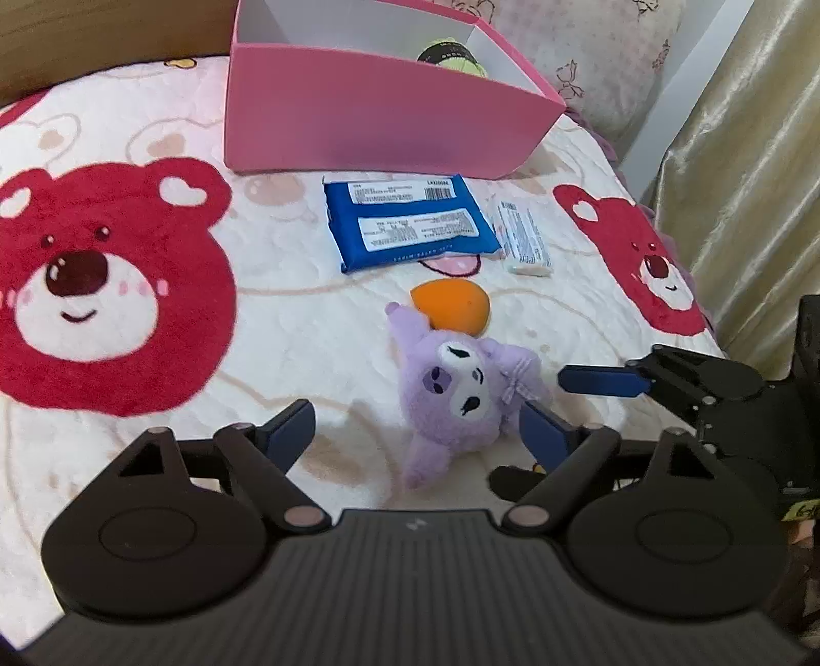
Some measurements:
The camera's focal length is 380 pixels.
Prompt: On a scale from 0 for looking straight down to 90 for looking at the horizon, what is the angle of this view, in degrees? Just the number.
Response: 33

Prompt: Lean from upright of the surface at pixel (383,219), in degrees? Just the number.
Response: 86

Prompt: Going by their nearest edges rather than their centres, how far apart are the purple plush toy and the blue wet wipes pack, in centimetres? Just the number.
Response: 3.9

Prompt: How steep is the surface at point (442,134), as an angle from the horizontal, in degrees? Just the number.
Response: 87

